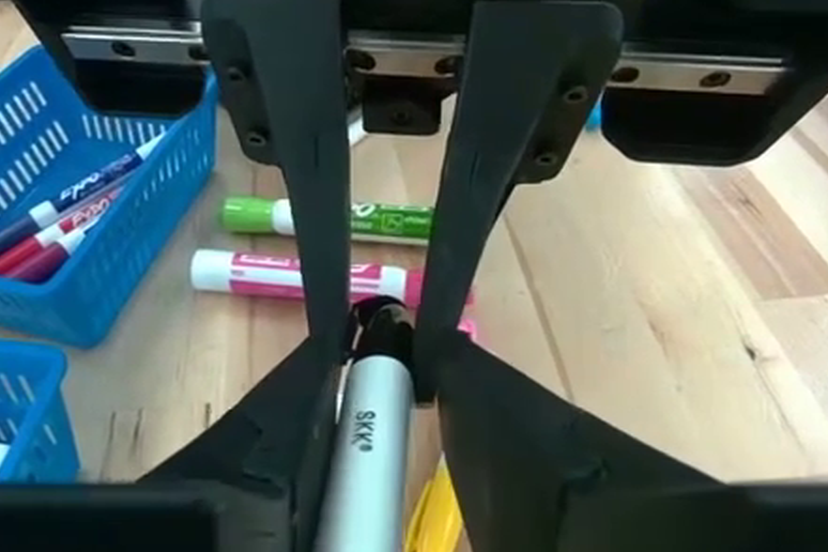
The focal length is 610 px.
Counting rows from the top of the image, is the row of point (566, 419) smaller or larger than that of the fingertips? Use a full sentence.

The row number is larger for point (566, 419).

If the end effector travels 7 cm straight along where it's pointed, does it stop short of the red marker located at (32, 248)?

Yep

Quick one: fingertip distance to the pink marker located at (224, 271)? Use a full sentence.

From the end effector fingertips to the pink marker located at (224, 271) it is 16.4 cm.

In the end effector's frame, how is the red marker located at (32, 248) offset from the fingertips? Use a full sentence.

Measured from the fingertips in the gripper frame, the red marker located at (32, 248) lies 15.1 cm to the left, 3.7 cm down and 17.0 cm forward.

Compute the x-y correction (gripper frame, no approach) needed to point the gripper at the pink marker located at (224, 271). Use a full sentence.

The sideways and vertical offset from the gripper's axis to the pink marker located at (224, 271) is 5.8 cm to the left and 4.0 cm down.

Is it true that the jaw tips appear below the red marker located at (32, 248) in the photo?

Yep.

